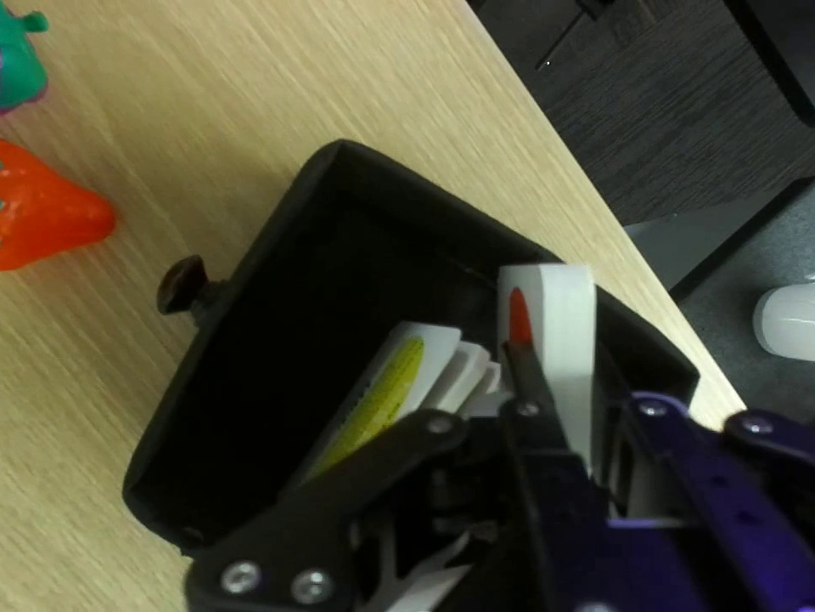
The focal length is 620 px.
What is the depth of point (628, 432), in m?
0.12
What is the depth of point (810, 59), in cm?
40.1
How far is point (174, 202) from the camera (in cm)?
25.6
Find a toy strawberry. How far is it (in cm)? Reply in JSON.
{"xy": [25, 215], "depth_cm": 20.7}
